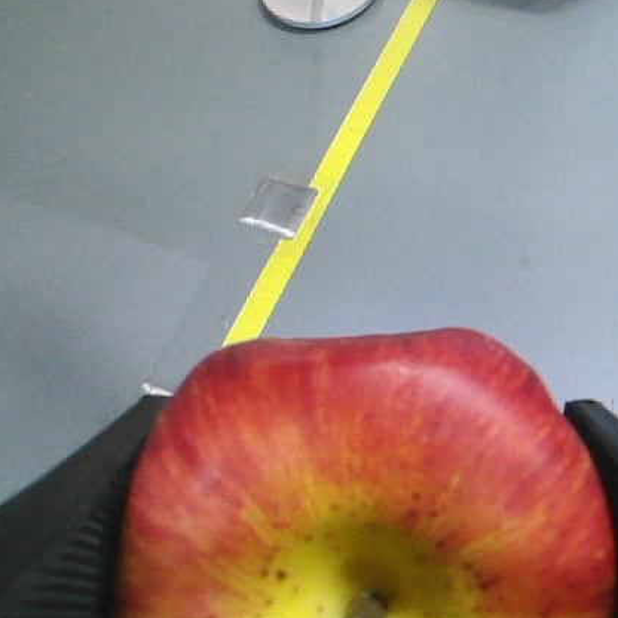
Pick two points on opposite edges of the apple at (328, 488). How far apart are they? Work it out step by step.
True size ≈ 6.3 cm
Edge pixels: (131, 488), (600, 488)
Size in pixels = 600 - 131 = 469 px
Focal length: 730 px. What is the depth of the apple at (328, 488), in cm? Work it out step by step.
Distance from the camera = focal length * true size / size in pixels = 730 * 6.3 / 469 = 9.8 cm
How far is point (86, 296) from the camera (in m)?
1.36
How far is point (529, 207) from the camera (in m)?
1.30
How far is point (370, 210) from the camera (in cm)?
135.7
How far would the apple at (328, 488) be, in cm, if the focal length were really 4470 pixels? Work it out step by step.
Distance from the camera = focal length * true size / size in pixels = 4470 * 6.3 / 469 = 60.0 cm
